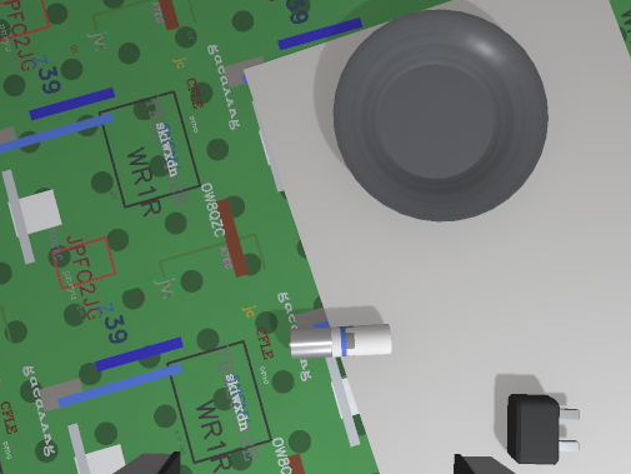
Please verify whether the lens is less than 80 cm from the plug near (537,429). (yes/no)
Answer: Yes
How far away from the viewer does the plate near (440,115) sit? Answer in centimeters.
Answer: 37.4 cm
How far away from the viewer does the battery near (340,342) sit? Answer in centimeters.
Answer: 34.5 cm
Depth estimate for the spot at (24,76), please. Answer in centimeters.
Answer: 38.3 cm
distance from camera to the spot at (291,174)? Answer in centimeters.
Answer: 37.5 cm
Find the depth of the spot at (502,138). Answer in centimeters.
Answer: 36.8 cm
